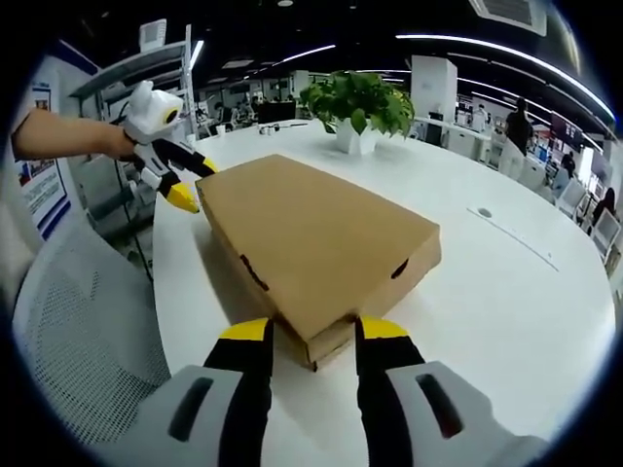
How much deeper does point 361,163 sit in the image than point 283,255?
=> ~0.435 m.
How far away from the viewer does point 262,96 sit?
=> ~5.472 m.
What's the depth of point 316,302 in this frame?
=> ~0.108 m.
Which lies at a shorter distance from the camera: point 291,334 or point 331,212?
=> Point 291,334.
